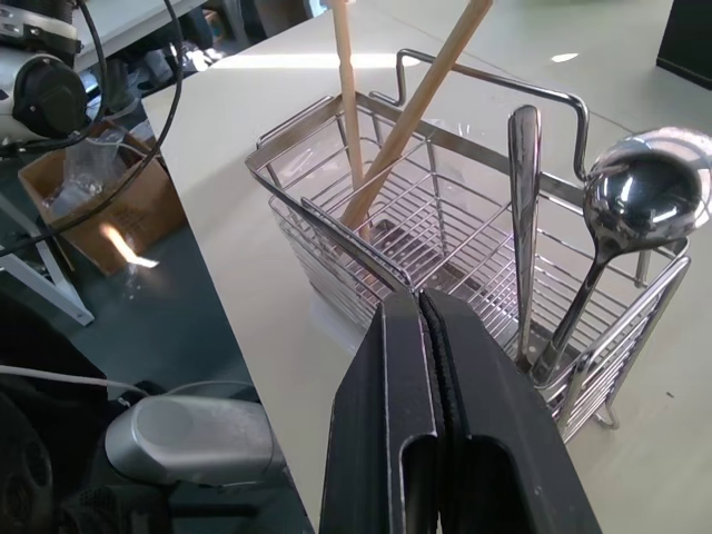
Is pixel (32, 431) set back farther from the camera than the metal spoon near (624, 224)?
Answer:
yep
